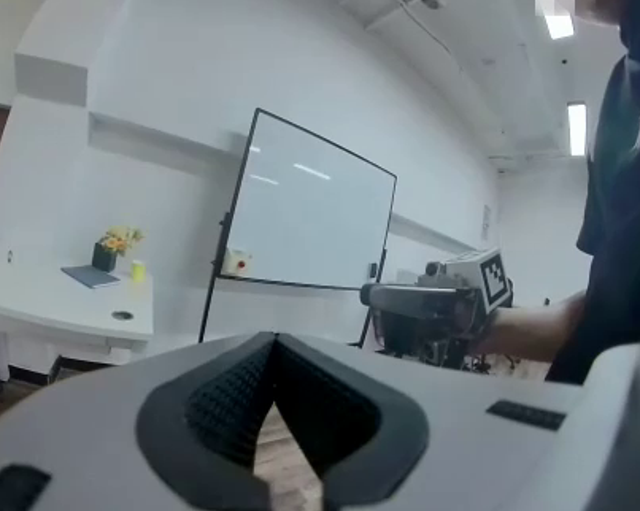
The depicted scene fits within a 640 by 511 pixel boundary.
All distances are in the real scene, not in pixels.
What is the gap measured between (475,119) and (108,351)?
4271 millimetres

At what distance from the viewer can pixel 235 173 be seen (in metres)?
1.327

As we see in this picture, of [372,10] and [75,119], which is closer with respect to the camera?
[75,119]

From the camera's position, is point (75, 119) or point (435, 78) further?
point (435, 78)

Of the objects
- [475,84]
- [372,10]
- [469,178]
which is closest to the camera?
[372,10]

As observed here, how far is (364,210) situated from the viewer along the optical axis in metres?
1.631

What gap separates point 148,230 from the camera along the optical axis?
42.69 inches

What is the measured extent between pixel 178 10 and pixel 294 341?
67.20 inches

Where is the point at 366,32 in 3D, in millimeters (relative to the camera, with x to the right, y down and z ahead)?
(514, -1964, 1623)

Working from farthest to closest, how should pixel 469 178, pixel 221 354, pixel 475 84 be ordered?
pixel 469 178 → pixel 475 84 → pixel 221 354

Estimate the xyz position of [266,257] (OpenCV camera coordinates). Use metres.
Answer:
(-0.281, 0.016, 1.231)

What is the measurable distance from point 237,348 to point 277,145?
123.7 centimetres

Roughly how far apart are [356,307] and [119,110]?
2.270 m

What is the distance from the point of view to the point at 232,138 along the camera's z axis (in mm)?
1137

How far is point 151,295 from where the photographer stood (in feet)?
2.526

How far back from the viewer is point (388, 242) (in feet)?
7.282

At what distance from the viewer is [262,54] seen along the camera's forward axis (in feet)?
3.722

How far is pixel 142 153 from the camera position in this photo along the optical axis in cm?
97.2

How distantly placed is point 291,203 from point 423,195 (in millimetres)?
1707

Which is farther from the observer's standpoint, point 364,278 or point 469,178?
point 469,178

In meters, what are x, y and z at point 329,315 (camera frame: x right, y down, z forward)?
(0.086, 0.503, 2.036)

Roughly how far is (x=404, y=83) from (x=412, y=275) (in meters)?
1.893

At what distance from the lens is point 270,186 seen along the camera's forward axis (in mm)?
1174
